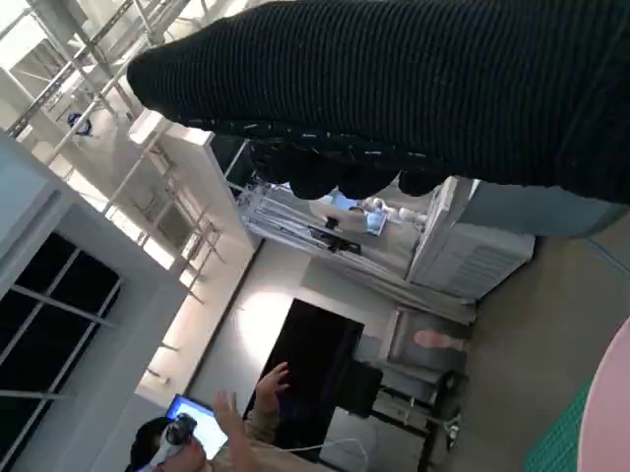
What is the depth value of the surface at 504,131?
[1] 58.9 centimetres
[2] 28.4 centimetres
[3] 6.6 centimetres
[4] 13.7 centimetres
3

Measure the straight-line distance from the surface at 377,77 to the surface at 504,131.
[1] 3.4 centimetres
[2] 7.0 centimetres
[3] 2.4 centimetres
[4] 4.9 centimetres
3

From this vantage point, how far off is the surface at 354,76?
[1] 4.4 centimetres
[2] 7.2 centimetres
2

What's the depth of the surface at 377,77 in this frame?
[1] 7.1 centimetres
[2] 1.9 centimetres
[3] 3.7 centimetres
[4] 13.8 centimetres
1

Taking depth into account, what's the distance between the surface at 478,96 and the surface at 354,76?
2.2 centimetres.

